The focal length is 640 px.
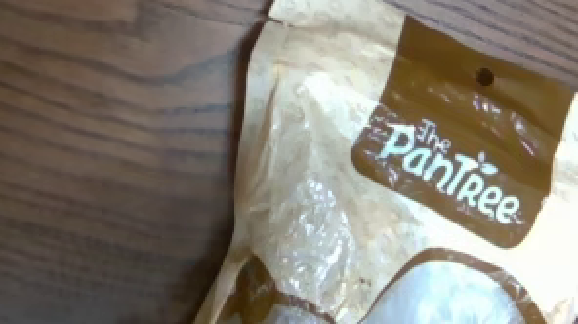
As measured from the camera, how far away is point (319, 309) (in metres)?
0.202

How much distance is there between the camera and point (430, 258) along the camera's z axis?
0.215 m

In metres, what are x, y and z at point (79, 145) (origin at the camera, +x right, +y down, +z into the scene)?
(-0.071, -0.006, 0.216)

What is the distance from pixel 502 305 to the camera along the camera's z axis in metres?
0.224

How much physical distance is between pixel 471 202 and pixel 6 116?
159 millimetres

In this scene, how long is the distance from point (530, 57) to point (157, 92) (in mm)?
140

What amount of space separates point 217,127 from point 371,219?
6.3 cm

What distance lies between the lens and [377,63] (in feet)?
0.698

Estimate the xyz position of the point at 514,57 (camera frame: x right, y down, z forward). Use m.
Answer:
(0.086, -0.040, 0.239)

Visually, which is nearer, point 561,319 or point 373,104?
point 373,104

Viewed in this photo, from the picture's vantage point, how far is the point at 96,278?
0.730 feet

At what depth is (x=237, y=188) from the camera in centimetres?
21.4

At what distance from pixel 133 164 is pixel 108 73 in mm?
32

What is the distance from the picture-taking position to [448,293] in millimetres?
218

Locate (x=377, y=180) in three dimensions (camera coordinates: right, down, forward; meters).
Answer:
(0.029, 0.006, 0.209)

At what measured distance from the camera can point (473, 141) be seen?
0.216m

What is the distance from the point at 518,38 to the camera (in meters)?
0.239

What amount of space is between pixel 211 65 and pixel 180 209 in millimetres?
52

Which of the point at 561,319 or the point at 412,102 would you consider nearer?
the point at 412,102

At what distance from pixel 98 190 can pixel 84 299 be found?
1.54 inches
